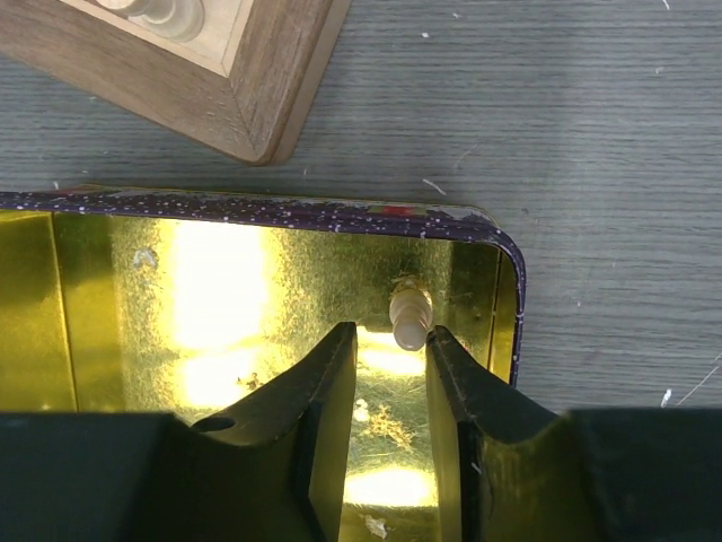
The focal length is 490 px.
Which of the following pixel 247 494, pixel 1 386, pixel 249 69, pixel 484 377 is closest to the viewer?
pixel 247 494

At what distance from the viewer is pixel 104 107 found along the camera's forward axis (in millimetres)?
186

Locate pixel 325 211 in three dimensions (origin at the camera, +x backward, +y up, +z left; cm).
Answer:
(-15.0, 1.8, 1.0)

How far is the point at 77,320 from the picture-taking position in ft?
0.667

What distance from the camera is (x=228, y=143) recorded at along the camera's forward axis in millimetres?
157

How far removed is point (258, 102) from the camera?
0.153 meters

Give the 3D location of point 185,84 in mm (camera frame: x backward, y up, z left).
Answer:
(-155, 57, 54)

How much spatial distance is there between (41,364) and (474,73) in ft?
0.625

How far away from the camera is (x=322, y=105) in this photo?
0.573ft

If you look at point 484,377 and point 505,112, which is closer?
point 484,377

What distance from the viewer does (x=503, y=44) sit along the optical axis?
0.161 m

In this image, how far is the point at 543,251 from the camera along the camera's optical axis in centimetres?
17.6

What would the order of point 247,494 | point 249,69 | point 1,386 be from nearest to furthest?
1. point 247,494
2. point 249,69
3. point 1,386

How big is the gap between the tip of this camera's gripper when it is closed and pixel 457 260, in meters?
0.047

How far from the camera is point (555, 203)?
17.1cm

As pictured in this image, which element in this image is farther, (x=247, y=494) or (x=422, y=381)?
(x=422, y=381)

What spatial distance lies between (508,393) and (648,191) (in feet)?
0.391

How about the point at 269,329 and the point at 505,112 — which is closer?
the point at 505,112

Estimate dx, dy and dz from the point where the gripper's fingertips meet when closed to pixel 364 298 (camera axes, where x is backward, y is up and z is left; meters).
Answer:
(-0.038, 0.009, 0.007)

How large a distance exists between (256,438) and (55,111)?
0.582 ft

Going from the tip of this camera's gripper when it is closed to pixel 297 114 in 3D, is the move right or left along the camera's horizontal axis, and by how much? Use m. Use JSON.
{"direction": "left", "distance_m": 0.029}

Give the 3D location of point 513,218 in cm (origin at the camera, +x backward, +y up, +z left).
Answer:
(-17.5, 1.9, -5.6)

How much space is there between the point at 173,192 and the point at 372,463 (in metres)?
0.133

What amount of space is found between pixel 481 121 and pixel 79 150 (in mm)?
149

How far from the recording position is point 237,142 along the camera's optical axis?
15.7 centimetres

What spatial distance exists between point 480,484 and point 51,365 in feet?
0.643

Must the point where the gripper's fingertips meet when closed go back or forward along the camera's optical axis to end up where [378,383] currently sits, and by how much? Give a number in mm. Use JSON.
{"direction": "forward", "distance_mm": 45}
